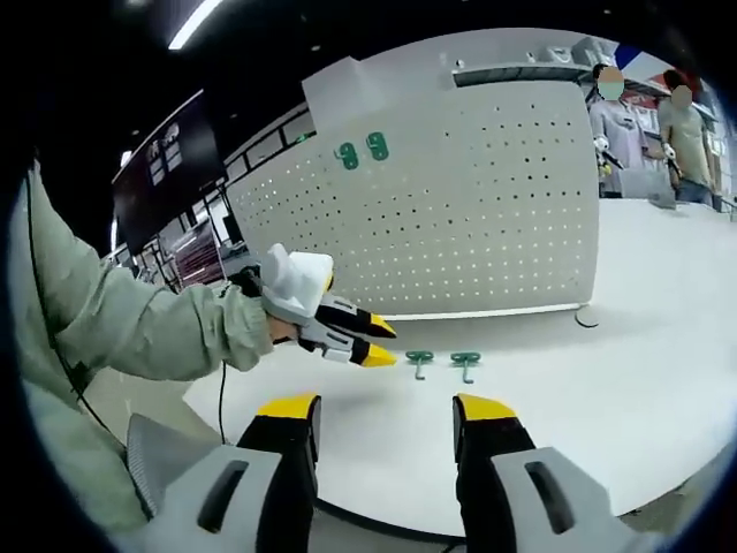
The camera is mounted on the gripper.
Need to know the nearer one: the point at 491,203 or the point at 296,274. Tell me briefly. The closer one is the point at 296,274.
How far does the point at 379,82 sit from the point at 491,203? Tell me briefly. Roughly 279.7 centimeters.
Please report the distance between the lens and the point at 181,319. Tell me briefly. Looks like 19.9 centimeters.
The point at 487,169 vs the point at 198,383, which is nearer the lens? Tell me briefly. the point at 487,169
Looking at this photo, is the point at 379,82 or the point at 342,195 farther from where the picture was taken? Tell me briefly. My answer is the point at 379,82.
